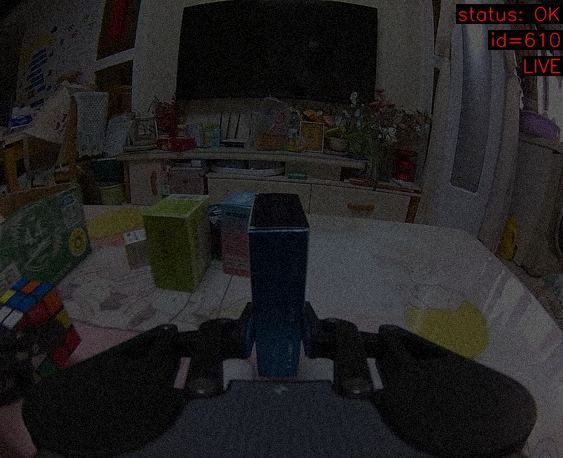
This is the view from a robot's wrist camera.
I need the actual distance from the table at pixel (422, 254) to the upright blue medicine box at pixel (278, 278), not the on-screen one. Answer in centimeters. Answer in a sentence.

I get 33.0 centimeters.

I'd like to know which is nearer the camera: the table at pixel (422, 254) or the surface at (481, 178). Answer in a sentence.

That would be the table at pixel (422, 254).

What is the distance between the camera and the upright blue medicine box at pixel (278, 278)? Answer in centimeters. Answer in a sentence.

The camera is 9.8 centimeters from the upright blue medicine box at pixel (278, 278).

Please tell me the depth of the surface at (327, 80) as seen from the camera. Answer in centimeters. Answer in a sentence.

I'd say 121.0 centimeters.

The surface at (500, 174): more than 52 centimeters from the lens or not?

yes

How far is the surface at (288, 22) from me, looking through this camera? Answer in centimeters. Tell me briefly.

Around 106.1 centimeters.

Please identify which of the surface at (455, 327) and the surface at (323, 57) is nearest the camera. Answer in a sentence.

That's the surface at (455, 327).

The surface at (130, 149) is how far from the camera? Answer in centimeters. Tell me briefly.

126.6 centimeters or so.

